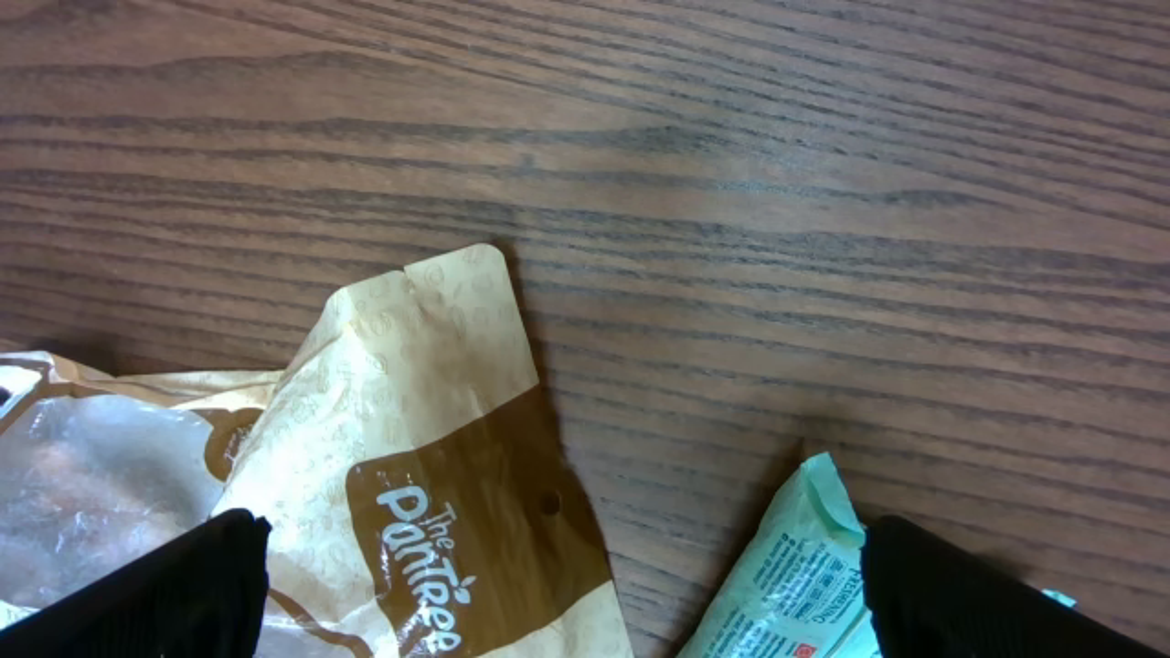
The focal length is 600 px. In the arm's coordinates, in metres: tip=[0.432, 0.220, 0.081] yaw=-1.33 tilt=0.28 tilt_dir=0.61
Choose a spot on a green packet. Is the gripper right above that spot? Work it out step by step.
Green packet: at (787, 611)
Where the gripper would land: (611, 395)
Offset right in the image ≈ 0.049 m
Offset up in the image ≈ -0.051 m
Image right, in the arm's axes = (cos(yaw), sin(yaw)) = (cos(-1.33), sin(-1.33)) = (0.238, -0.971)
Image up, in the arm's axes = (-sin(yaw), cos(yaw)) = (0.971, 0.238)
Move = offset right × image right + offset up × image up = 0.049 × (0.238, -0.971) + (-0.051) × (0.971, 0.238) = (-0.038, -0.060) m
Goal = tip + move = (0.432, 0.220) + (-0.038, -0.060) = (0.394, 0.160) m
Length of the move = √((-0.038)² + (-0.060)²) = 0.071 m
Lined up (within 0.02 m)? 0.071 ≥ 0.02, so no
